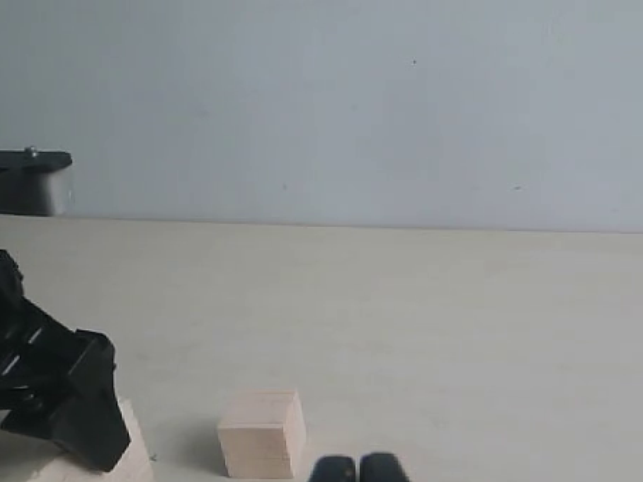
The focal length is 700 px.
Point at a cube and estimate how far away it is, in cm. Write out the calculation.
Pixel: (261, 431)
Endpoints: (262, 390), (262, 478)
Size in pixels = 478 - 390 = 88 px
True size ≈ 5.2 cm
Distance = focal length * true size / size in pixels = 700 * 5.2 / 88 = 41.4 cm
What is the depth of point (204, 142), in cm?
76.3
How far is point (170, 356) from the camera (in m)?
0.553
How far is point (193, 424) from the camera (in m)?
0.471
